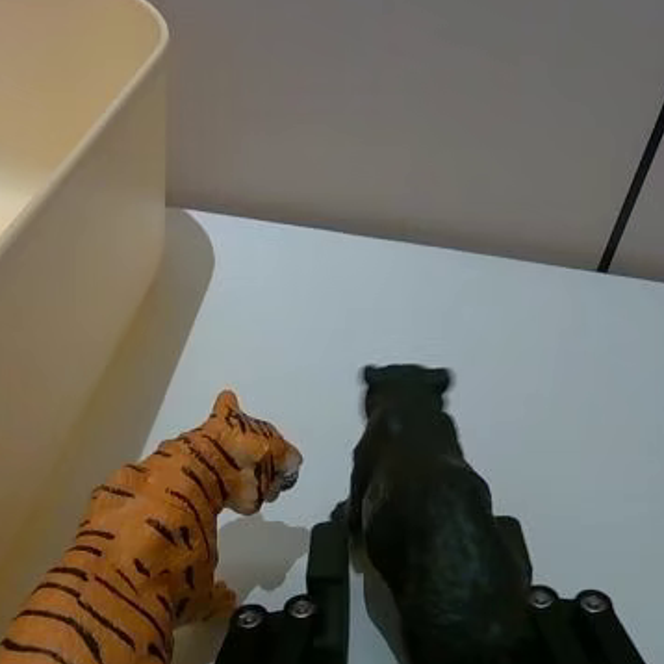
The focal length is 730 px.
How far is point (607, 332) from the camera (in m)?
0.269
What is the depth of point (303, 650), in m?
0.141
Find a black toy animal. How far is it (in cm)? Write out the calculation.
Position in the image: (449, 562)
Edge pixels: (370, 559), (490, 506)
Apparent size = √((490 − 370)² + (559 − 506)²) = 131 px
Real size ≈ 2.7 cm
Distance = focal length × real size ÷ apparent size = 730 × 2.7 ÷ 131 = 15.0 cm
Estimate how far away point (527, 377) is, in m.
0.247
